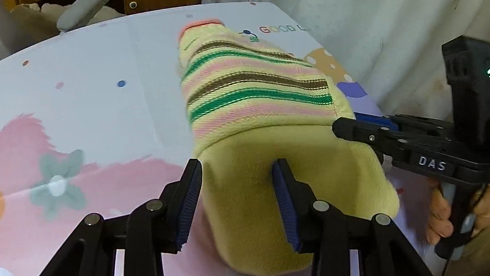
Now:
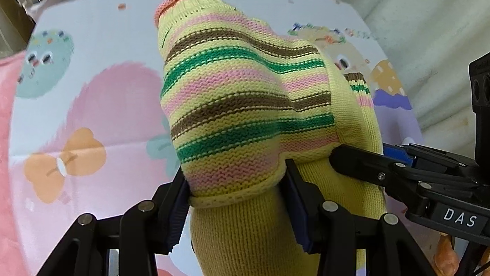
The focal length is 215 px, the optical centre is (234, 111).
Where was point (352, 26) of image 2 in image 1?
[270, 23]
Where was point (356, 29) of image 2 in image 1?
[276, 24]
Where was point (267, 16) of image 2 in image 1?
[155, 37]
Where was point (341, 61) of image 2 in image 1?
hidden
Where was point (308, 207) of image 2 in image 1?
on the gripper
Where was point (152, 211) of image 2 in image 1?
on the gripper
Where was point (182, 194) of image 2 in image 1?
on the gripper
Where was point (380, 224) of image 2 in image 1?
on the gripper
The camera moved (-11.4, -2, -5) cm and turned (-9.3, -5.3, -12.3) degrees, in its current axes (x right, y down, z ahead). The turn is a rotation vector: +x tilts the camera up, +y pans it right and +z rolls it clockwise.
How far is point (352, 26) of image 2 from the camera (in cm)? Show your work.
Same point in image 1: (270, 23)
Lens distortion: too large to triangulate
Depth by eye: about 39.4 cm
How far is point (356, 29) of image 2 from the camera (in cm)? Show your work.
Same point in image 1: (276, 24)
Lens distortion: too large to triangulate
Depth by eye: about 39.6 cm
